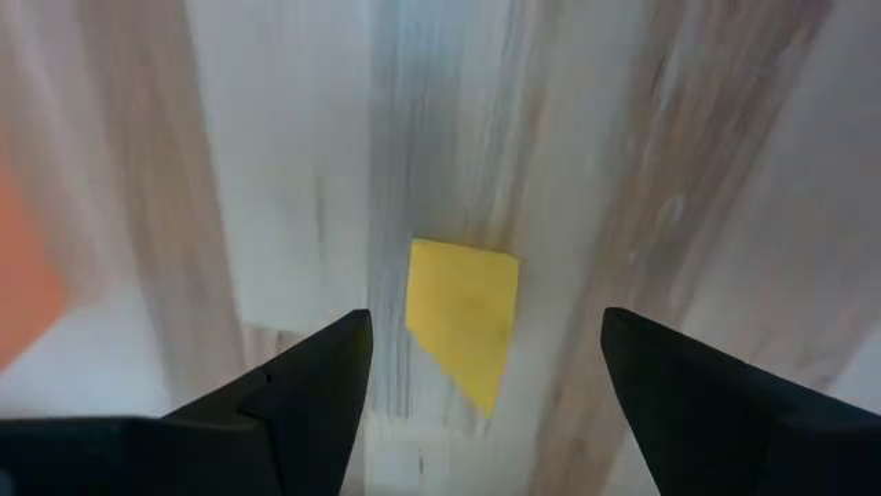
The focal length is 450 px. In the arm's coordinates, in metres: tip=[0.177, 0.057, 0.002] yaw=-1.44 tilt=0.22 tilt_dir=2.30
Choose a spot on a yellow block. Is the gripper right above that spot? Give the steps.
Yellow block: at (465, 320)
Spot straight below the gripper: (489, 308)
Offset right in the image ≈ -0.007 m
Offset up in the image ≈ -0.004 m
Image right, in the arm's axes = (cos(yaw), sin(yaw)) = (cos(-1.44), sin(-1.44)) = (0.130, -0.991)
Image up, in the arm's axes = (-sin(yaw), cos(yaw)) = (0.991, 0.130)
Move = offset right · image right + offset up · image up = -0.007 · (0.130, -0.991) + (-0.004) · (0.991, 0.130) = (-0.005, 0.006) m
Goal = tip + move = (0.177, 0.057) + (-0.005, 0.006) = (0.172, 0.063) m
Distance to move = √((-0.005)² + 0.006²) = 0.008 m
Lined up (within 0.02 m)? 0.008 < 0.02, so yes
